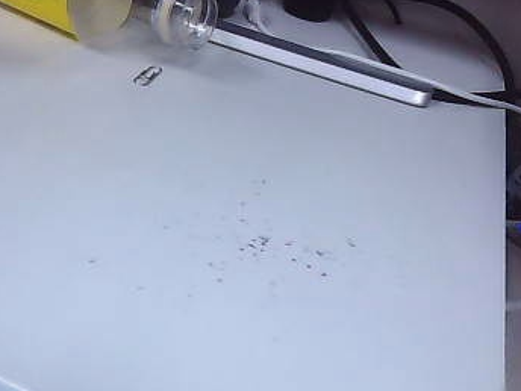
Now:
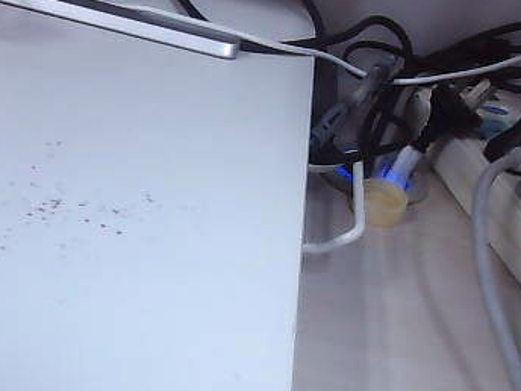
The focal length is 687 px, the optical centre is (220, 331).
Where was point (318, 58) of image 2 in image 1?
[510, 111]
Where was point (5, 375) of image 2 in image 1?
out of view
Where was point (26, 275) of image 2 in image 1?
[241, 308]
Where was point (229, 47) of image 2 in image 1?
[421, 96]
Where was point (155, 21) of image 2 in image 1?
[348, 66]
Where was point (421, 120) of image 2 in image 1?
out of view
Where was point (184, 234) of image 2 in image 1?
[386, 282]
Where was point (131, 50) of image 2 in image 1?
[324, 93]
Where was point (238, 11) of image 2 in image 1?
[426, 59]
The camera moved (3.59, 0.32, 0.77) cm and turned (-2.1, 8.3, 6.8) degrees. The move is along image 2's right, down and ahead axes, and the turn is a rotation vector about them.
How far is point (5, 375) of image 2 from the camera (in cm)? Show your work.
Match in image 1: out of view, so can't triangulate
Depth ≈ 19.6 cm
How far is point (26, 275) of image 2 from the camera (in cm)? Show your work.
Match in image 1: (241, 308)
Lens distortion: small
Without the rotation = (241, 308) rotated by (2.1, -8.3, -6.8) degrees = (137, 286)
Parallax in x = 137 - 26 = 111 px
Pixels from centre = 137 - 220 = -83 px
Depth = (focal length · move right - pixels from centre · move ahead) / parallax = (687 · 3.59 - (-83) · 0.77) / 111 = (2466.33 - (-63.91)) / 111 = 2530.24 / 111 = 22.8 cm
